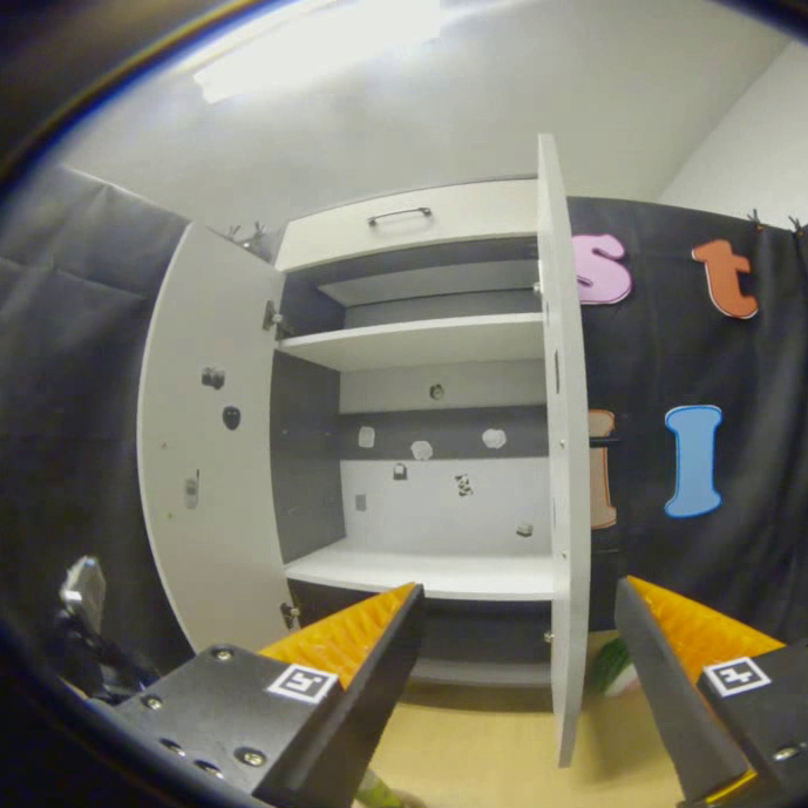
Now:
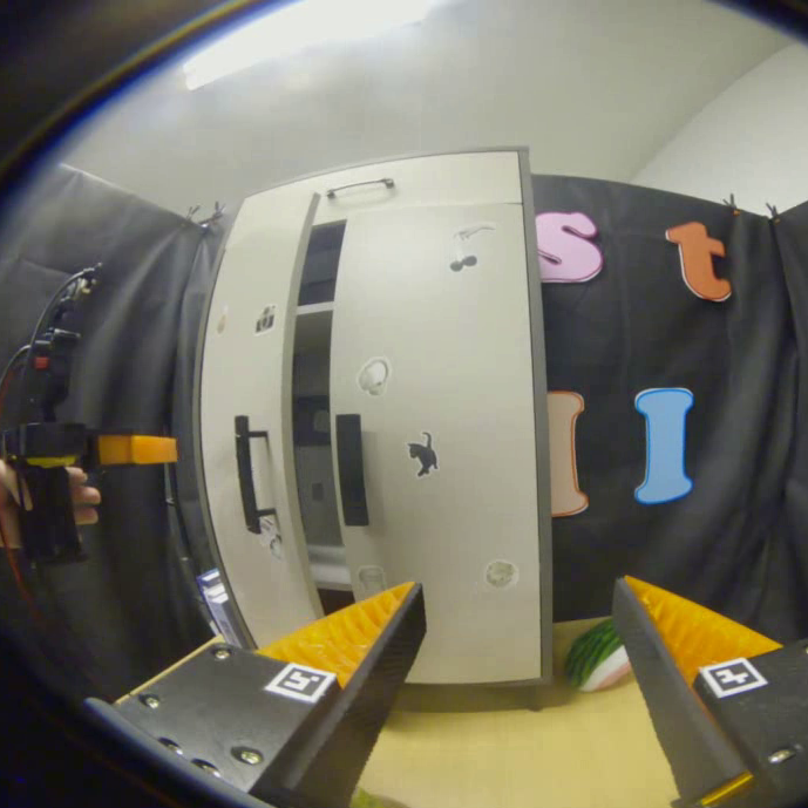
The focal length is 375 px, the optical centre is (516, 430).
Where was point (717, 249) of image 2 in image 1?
[742, 266]
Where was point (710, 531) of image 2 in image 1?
[738, 546]
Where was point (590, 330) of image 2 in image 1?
[621, 349]
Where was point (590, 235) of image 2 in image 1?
[619, 256]
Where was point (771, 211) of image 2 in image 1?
[794, 225]
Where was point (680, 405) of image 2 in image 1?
[709, 421]
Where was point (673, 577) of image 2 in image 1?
[702, 589]
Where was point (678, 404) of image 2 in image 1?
[707, 420]
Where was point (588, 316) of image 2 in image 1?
[618, 335]
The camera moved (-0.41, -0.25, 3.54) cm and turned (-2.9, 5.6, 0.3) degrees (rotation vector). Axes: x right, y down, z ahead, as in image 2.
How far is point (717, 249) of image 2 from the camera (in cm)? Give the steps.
Match in image 1: (742, 266)
Lens distortion: too large to triangulate
Estimated depth ≈ 83.1 cm
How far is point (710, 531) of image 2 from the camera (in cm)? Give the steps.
Match in image 1: (738, 546)
Lens distortion: too large to triangulate
Estimated depth ≈ 87.4 cm
